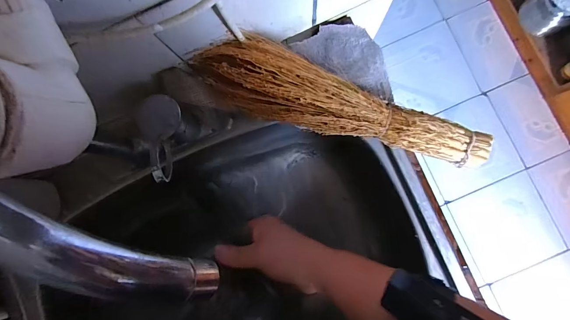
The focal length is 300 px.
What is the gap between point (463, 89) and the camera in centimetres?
104.6

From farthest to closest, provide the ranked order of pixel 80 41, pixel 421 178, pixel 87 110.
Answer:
pixel 421 178, pixel 80 41, pixel 87 110

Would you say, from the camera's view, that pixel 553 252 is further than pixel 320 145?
Yes

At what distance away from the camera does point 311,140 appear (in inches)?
19.25

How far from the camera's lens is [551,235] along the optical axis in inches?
38.87

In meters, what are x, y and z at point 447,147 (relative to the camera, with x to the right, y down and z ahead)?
(0.173, -0.013, 0.321)

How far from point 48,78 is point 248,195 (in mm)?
419

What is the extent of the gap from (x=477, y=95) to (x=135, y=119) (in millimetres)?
1100

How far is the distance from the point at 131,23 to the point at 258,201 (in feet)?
1.08

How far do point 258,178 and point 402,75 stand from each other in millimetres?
796

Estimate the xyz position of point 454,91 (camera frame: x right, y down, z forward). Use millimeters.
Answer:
(589, -239, 1049)

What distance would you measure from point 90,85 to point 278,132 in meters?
0.28

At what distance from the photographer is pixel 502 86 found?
102.6 cm

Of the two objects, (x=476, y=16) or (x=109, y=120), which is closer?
(x=109, y=120)

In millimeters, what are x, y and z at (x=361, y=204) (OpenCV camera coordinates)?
(123, 71, 484)

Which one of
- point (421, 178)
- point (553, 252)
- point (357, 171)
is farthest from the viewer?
point (553, 252)

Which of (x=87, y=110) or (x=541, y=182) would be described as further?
(x=541, y=182)

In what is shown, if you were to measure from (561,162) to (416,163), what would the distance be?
3.235 ft

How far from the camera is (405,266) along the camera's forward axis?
1.465ft

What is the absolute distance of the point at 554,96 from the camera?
973 mm

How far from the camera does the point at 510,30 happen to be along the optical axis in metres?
1.01

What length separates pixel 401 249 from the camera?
450mm

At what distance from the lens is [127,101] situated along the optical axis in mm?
328
